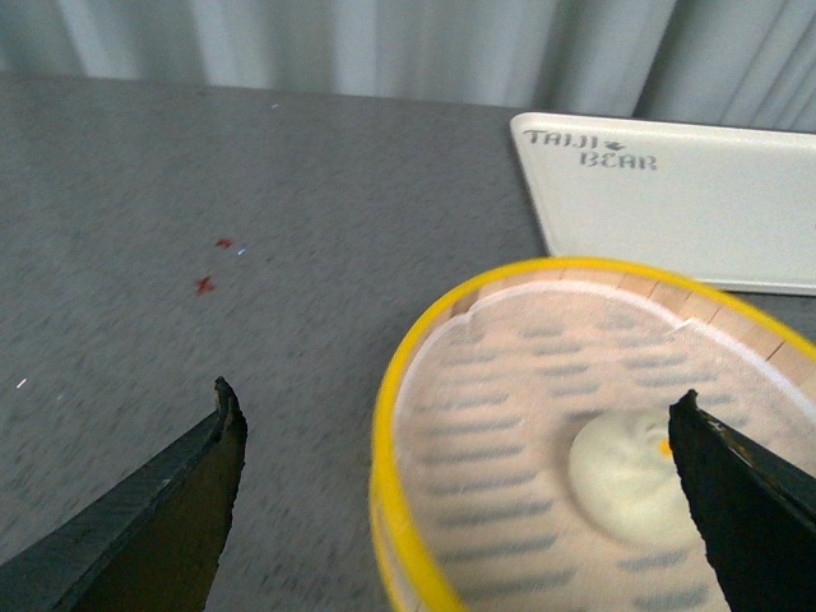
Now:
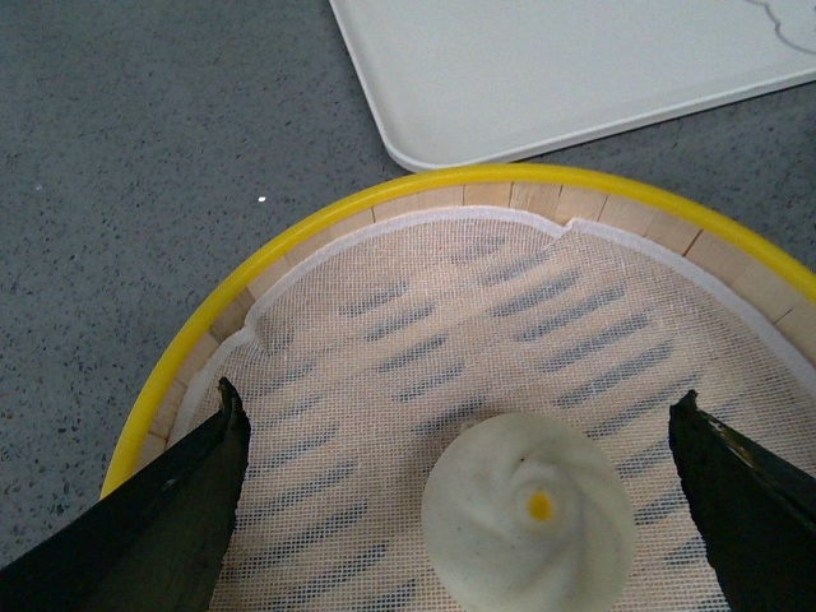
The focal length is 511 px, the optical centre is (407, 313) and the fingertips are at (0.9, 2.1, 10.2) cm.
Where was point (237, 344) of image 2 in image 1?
[459, 323]
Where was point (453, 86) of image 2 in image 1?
[599, 227]
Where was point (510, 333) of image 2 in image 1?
[633, 379]
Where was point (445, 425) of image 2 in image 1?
[583, 417]
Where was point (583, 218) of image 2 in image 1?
[698, 320]
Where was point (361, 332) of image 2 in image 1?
[530, 348]
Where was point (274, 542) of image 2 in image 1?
[458, 451]
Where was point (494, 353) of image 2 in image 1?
[620, 387]
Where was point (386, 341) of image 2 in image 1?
[547, 358]
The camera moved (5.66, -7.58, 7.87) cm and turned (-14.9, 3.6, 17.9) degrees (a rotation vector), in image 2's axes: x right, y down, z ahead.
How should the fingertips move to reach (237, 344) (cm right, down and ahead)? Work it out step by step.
Same point in image 1: (459, 323)
Lens distortion: small
With the camera's turn undone = (459, 323) rotated by (14.9, -3.6, -17.9) degrees = (408, 178)
Parallax in x = 408 - 237 = 171 px
Pixels from centre = 408 - 407 = 1 px
Depth = (focal length * move right - pixels from centre * move ahead) / parallax = (511 * 5.66 - 1 * 7.87) / 171 = (2892.26 - 7.87) / 171 = 2884.39 / 171 = 16.9 cm
Right of the camera = (x - centre x) * depth / focal length = (237 - 407) * 16.9 / 511 = -5.6 cm
Down from the camera = (y - centre y) * depth / focal length = (344 - 313) * 16.9 / 511 = 1.0 cm
From the fingertips = (right, down, depth) - fingertips = (-5.6, 1.0, 16.9) - (0.9, 2.1, 10.2) = (-6.5, -1.1, 6.7) cm
Is that point where the fingertips would close? no
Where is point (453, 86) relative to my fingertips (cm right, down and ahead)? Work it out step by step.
Same point in image 1: (599, 227)
Lens distortion: small
With the camera's turn undone = (599, 227) rotated by (14.9, -3.6, -17.9) degrees = (520, 30)
Parallax in x = 520 - 453 = 67 px
Pixels from centre = 520 - 407 = 113 px
Depth = (focal length * move right - pixels from centre * move ahead) / parallax = (511 * 5.66 - 113 * 7.87) / 67 = (2892.26 - 889.31) / 67 = 2002.95 / 67 = 29.9 cm
Right of the camera = (x - centre x) * depth / focal length = (453 - 407) * 29.9 / 511 = 2.7 cm
Down from the camera = (y - centre y) * depth / focal length = (86 - 313) * 29.9 / 511 = -13.3 cm
From the fingertips = (right, down, depth) - fingertips = (2.7, -13.3, 29.9) - (0.9, 2.1, 10.2) = (1.8, -15.4, 19.7) cm
Is that point where the fingertips would close? no
